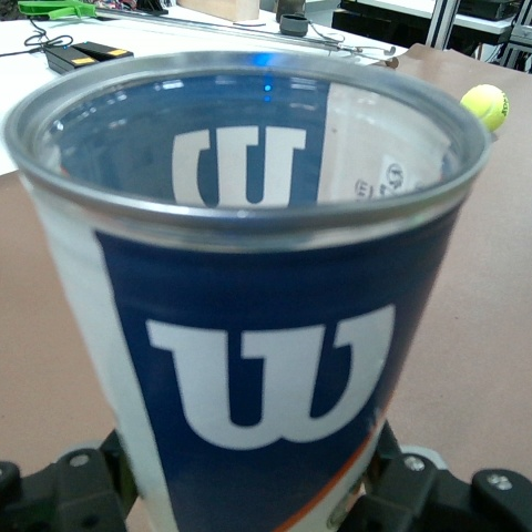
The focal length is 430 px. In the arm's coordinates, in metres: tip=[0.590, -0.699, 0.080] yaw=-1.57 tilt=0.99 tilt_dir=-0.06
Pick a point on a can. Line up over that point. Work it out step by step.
Can: at (251, 311)
Spot straight below the gripper: (251, 523)
Error right in the image ≈ -0.004 m
Error up in the image ≈ -0.044 m (measured parallel to the ground, though from here the point appears above the landing spot)
Image right, in the arm's axes = (cos(yaw), sin(yaw)) = (cos(-1.57), sin(-1.57)) = (0.001, -1.000)
Image up, in the arm's axes = (-sin(yaw), cos(yaw)) = (1.000, 0.001)
Move = error right · image right + error up · image up = -0.004 · (0.001, -1.000) + (-0.044) · (1.000, 0.001) = (-0.044, 0.004) m
Goal = tip + move = (0.590, -0.699) + (-0.044, 0.004) = (0.546, -0.695) m
Distance to move = √((-0.044)² + 0.004²) = 0.044 m
Lined up to begin with (within 0.02 m)? 0.044 ≥ 0.02, so no
